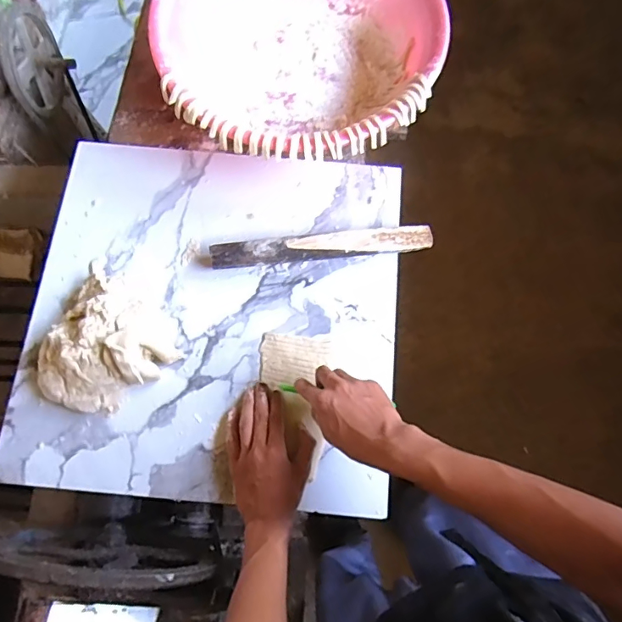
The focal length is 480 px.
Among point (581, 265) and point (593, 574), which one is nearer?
point (593, 574)

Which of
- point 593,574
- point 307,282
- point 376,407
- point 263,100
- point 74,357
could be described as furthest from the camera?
point 263,100

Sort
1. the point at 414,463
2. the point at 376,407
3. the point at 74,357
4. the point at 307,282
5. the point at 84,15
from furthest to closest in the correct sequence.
the point at 84,15 → the point at 307,282 → the point at 74,357 → the point at 376,407 → the point at 414,463

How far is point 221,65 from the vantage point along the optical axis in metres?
0.748

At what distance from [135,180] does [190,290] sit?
0.198 meters

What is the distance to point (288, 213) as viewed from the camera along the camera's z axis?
2.294 ft

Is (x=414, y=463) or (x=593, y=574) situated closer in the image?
(x=593, y=574)

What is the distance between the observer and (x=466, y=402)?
1432 mm

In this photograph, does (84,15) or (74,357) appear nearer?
(74,357)

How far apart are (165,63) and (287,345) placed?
0.414 metres

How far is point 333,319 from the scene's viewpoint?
654 millimetres

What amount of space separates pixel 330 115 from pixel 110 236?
0.385 meters

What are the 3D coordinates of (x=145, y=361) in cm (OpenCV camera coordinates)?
(-20.8, 6.3, 59.8)

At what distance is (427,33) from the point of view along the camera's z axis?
697mm

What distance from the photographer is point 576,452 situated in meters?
1.618

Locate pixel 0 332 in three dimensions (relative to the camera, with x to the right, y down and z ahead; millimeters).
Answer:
(-683, 48, 1047)

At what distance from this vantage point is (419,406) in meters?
1.466

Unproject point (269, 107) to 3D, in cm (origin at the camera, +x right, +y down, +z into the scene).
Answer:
(-6.5, -32.4, 75.6)

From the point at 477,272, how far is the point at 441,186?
1.138ft

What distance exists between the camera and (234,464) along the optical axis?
572mm

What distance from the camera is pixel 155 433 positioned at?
608 mm

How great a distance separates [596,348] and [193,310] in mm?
1573

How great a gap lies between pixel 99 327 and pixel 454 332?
3.781ft
